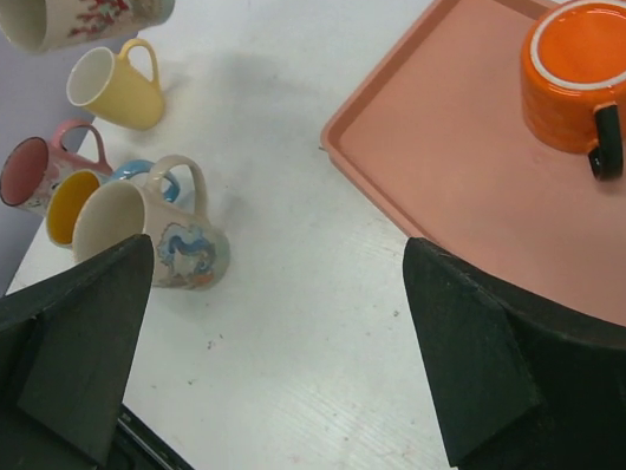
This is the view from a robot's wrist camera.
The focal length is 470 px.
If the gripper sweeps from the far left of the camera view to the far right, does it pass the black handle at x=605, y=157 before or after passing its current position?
after

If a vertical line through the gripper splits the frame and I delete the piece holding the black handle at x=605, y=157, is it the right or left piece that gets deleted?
right

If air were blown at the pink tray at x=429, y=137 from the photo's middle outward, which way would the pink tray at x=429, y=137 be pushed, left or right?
right

